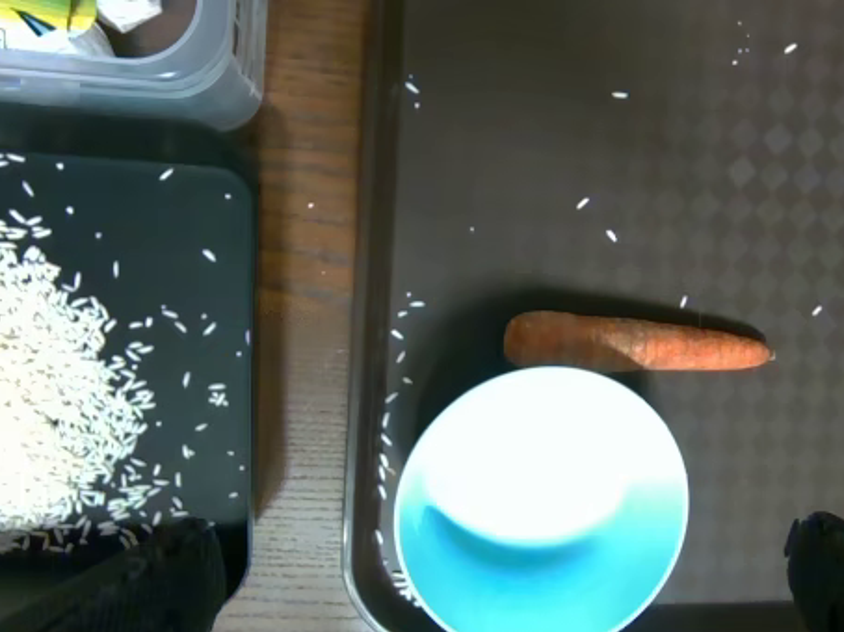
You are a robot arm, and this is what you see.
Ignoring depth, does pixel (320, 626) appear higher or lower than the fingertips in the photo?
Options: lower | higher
lower

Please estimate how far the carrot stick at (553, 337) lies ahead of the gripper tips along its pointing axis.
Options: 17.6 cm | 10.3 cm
17.6 cm

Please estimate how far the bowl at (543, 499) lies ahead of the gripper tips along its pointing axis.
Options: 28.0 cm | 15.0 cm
15.0 cm

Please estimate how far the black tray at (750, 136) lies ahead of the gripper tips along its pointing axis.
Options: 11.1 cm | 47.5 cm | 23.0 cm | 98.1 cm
23.0 cm

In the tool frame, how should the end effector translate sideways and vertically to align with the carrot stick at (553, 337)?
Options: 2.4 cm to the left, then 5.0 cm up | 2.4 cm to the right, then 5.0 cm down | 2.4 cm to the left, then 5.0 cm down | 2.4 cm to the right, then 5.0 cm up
2.4 cm to the right, then 5.0 cm down

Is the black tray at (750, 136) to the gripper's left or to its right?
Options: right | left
right

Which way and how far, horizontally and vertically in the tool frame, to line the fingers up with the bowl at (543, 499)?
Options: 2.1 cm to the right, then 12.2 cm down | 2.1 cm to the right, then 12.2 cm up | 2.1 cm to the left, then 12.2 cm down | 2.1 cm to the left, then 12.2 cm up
2.1 cm to the right, then 12.2 cm down

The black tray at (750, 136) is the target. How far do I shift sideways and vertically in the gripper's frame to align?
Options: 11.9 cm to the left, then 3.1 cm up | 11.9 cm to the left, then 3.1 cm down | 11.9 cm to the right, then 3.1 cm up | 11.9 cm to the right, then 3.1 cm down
11.9 cm to the right, then 3.1 cm up

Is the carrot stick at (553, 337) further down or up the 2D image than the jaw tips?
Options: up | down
up

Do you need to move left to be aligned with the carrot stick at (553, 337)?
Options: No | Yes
No

